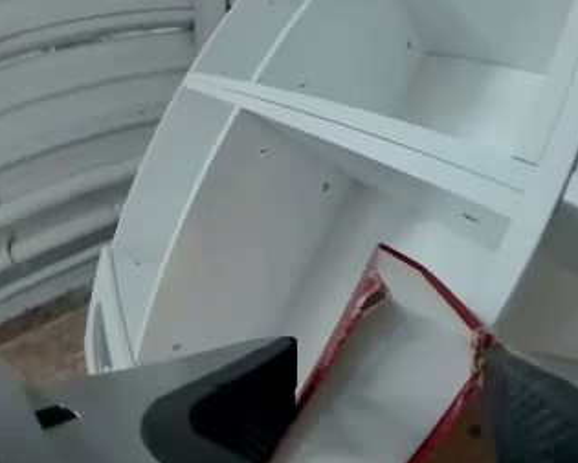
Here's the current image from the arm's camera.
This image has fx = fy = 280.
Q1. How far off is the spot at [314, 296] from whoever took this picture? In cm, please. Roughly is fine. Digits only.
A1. 52

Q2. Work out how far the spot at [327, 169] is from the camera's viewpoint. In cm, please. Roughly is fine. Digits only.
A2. 45

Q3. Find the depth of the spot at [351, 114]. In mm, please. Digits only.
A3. 197

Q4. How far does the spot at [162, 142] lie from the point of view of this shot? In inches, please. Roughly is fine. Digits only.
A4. 24

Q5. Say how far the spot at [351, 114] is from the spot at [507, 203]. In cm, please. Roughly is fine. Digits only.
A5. 13

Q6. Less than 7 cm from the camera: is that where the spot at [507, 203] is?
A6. no

